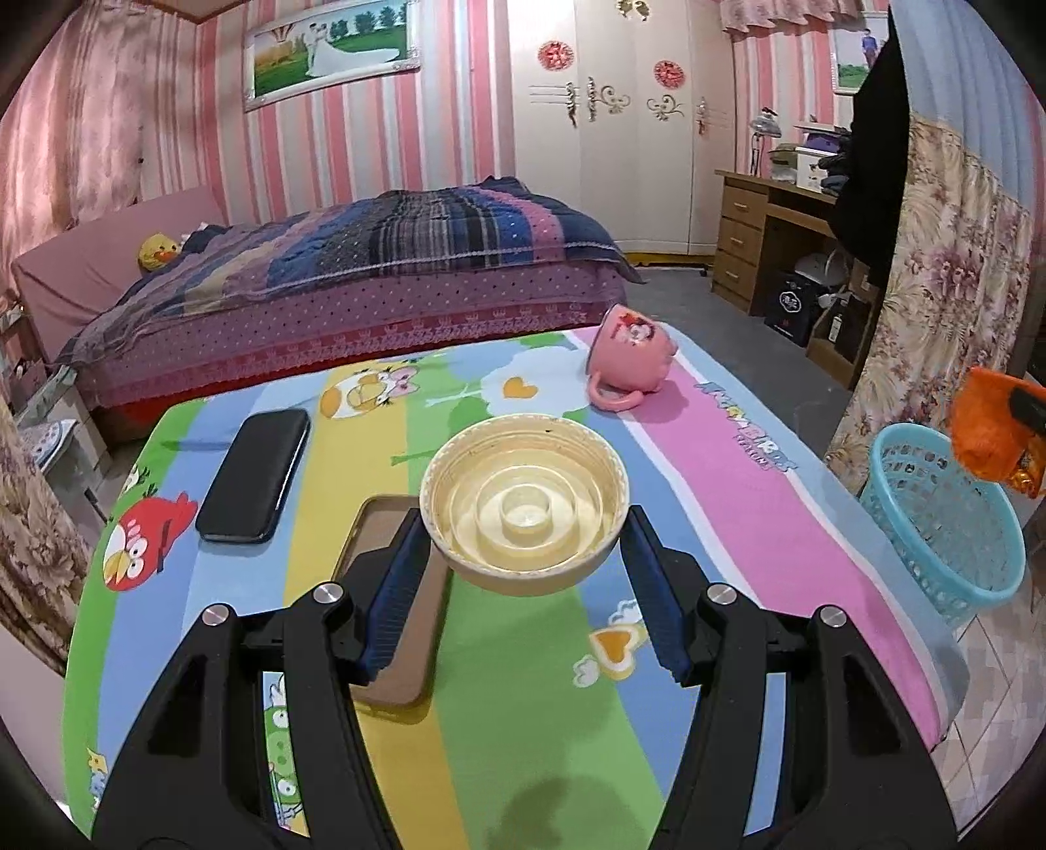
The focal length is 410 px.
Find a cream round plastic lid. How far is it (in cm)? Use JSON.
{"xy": [524, 497], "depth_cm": 11.7}
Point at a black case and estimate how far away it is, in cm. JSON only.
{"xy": [245, 500], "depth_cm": 26.8}
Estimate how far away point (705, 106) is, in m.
1.895
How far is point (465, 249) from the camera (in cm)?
99.2
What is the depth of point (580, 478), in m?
0.118
